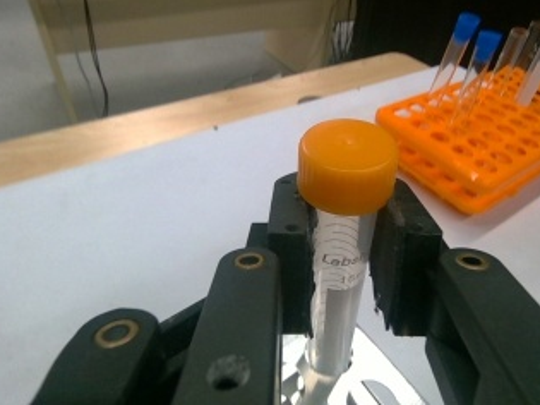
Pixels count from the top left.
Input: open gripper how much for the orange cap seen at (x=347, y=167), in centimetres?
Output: 2.2 cm
